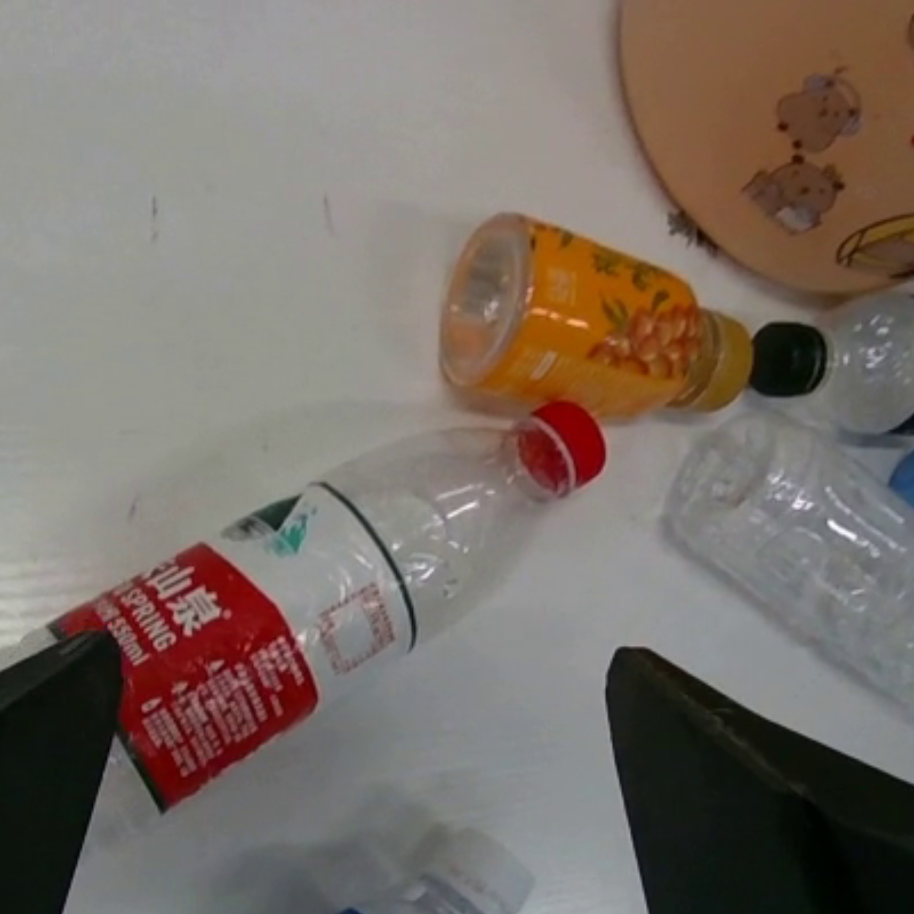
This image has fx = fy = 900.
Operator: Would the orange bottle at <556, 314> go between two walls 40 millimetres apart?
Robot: No
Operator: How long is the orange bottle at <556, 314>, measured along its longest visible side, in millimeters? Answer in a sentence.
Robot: That's around 120 millimetres.
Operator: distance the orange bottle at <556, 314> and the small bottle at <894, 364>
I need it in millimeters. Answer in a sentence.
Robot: I'd say 177 millimetres.
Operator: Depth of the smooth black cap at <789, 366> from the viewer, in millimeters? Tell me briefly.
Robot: About 372 millimetres from the camera.
